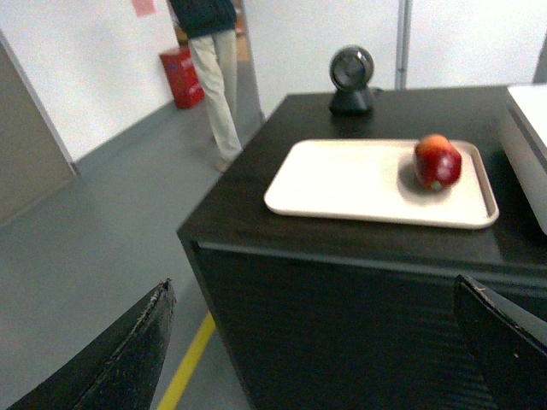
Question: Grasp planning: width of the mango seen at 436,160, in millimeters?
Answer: 62mm

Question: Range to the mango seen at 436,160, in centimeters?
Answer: 45cm

